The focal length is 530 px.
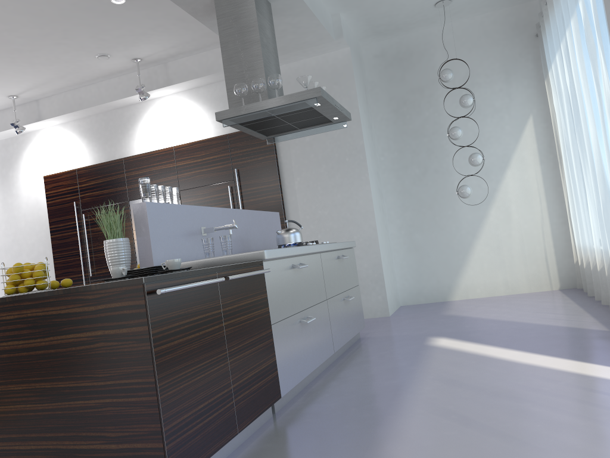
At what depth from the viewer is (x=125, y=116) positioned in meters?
7.27

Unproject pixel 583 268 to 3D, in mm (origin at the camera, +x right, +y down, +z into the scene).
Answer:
(2985, 425, 5661)

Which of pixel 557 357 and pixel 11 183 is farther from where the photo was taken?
pixel 11 183

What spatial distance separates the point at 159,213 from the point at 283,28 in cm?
303

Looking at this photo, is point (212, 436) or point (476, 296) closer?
point (212, 436)

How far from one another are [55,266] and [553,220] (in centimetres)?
671

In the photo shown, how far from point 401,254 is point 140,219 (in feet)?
14.4

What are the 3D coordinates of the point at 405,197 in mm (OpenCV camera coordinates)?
(1321, -409, 6910)

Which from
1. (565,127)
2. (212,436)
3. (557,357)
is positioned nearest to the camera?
(212,436)

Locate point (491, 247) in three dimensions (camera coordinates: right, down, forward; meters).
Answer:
(2.32, 0.23, 6.57)

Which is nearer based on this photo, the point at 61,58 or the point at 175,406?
the point at 175,406

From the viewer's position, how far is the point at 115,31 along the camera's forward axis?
567cm

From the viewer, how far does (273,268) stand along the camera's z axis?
3.06 metres

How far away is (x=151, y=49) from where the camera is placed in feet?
20.5

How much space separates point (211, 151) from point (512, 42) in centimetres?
398

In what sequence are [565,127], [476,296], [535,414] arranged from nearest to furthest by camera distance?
[535,414] < [565,127] < [476,296]

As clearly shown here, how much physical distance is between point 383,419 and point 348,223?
3821mm

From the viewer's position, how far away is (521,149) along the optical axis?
647 centimetres

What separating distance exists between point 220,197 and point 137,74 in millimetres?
1940

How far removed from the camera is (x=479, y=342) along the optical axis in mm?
4042

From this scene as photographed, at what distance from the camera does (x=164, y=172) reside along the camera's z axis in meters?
7.00

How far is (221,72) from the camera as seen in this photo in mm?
6493

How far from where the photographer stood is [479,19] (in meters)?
6.62
